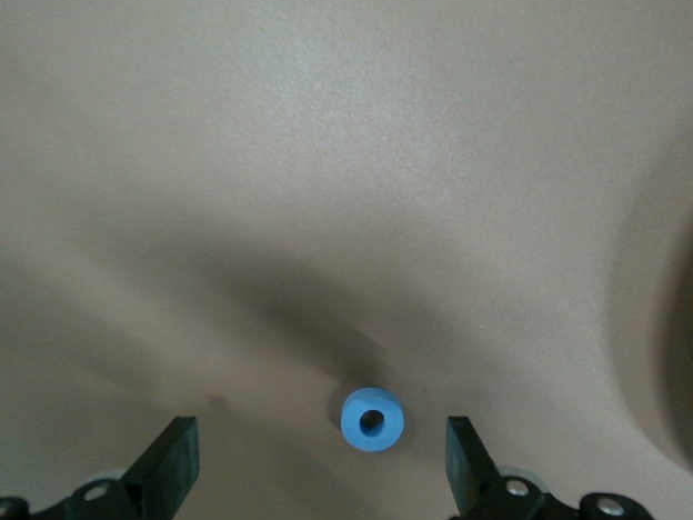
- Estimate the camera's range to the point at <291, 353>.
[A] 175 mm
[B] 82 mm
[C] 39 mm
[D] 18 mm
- [A]
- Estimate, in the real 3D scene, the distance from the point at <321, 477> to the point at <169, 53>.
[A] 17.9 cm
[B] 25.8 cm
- [A]
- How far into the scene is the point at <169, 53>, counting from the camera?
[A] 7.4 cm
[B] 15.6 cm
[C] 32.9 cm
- [B]
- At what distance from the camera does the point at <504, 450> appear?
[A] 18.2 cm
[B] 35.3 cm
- [A]
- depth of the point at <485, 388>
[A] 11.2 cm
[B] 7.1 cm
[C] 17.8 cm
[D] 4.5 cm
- [C]
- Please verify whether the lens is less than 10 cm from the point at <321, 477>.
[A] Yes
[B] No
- [B]
